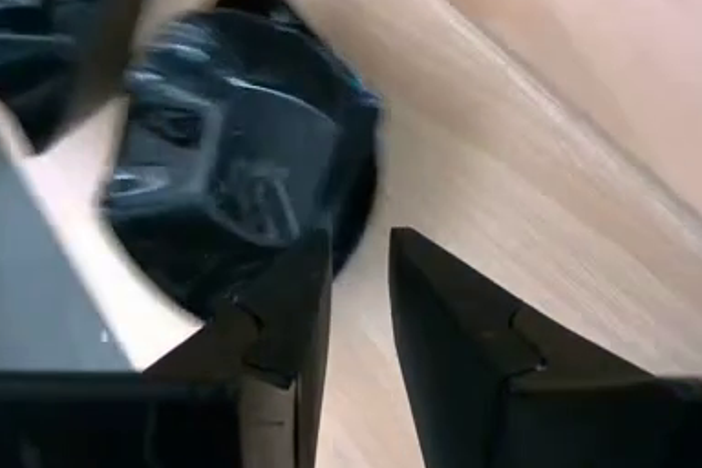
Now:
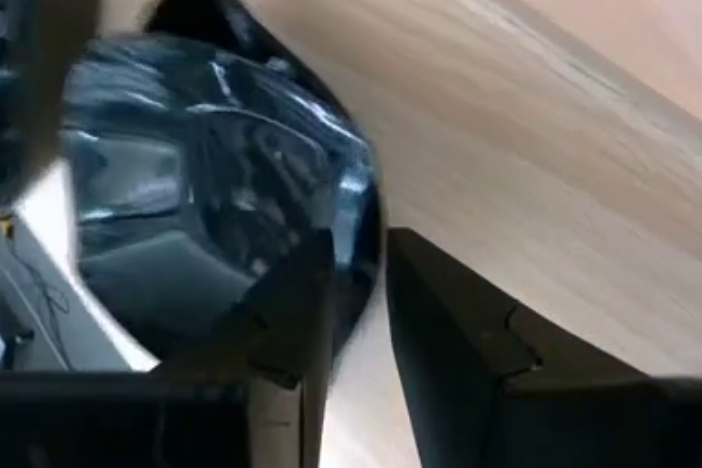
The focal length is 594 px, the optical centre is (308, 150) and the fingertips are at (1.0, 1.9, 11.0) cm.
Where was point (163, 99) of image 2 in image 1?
[219, 71]
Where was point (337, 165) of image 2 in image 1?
[348, 148]
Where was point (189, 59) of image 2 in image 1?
[249, 40]
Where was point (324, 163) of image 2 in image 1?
[338, 145]
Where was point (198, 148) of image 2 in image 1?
[235, 119]
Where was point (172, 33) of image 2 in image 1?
[244, 14]
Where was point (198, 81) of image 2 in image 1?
[252, 60]
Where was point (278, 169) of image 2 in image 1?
[299, 145]
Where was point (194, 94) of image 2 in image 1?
[246, 71]
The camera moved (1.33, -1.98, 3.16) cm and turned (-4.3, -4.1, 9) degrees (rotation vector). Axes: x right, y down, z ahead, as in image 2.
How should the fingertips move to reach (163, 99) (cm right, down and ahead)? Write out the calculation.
Match in image 1: (219, 71)
Lens distortion: small
Corrected for the turn = (219, 71) rotated by (4.3, 4.1, -9) degrees = (246, 38)
Disparity in x = 246 - 163 = 83 px
Pixels from centre = 246 - 308 = -62 px
Depth = (focal length * move right - pixels from centre * move ahead) / disparity = (594 * 1.33 - (-62) * 3.16) / 83 = (790.02 - (-195.92)) / 83 = 985.94 / 83 = 11.9 cm
Right of the camera = (x - centre x) * depth / focal length = (163 - 308) * 11.9 / 594 = -2.9 cm
Down from the camera = (y - centre y) * depth / focal length = (99 - 150) * 11.9 / 594 = -1.0 cm
From the fingertips = (right, down, depth) - fingertips = (-2.9, -1.0, 11.9) - (1.0, 1.9, 11.0) = (-3.9, -2.9, 0.9) cm
Is that point where the fingertips would close? no
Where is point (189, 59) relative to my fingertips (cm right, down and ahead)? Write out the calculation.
Match in image 1: (249, 40)
Lens distortion: small
Corrected for the turn = (249, 40) rotated by (4.3, 4.1, -9) degrees = (271, 2)
Disparity in x = 271 - 189 = 82 px
Pixels from centre = 271 - 308 = -37 px
Depth = (focal length * move right - pixels from centre * move ahead) / disparity = (594 * 1.33 - (-37) * 3.16) / 82 = (790.02 - (-116.92)) / 82 = 906.94 / 82 = 11.1 cm
Right of the camera = (x - centre x) * depth / focal length = (189 - 308) * 11.1 / 594 = -2.2 cm
Down from the camera = (y - centre y) * depth / focal length = (59 - 150) * 11.1 / 594 = -1.7 cm
From the fingertips = (right, down, depth) - fingertips = (-2.2, -1.7, 11.1) - (1.0, 1.9, 11.0) = (-3.2, -3.6, 0.1) cm
Is that point where the fingertips would close? no
